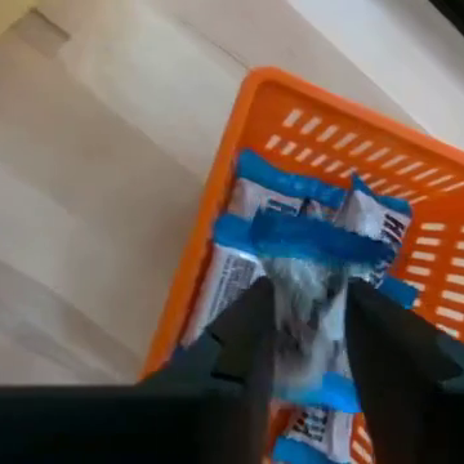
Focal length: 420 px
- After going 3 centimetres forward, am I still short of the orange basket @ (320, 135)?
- yep
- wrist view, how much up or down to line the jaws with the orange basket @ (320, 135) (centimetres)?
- For the arm to point straight at the orange basket @ (320, 135), its up/down shift in the gripper's own frame is 3.3 centimetres up.
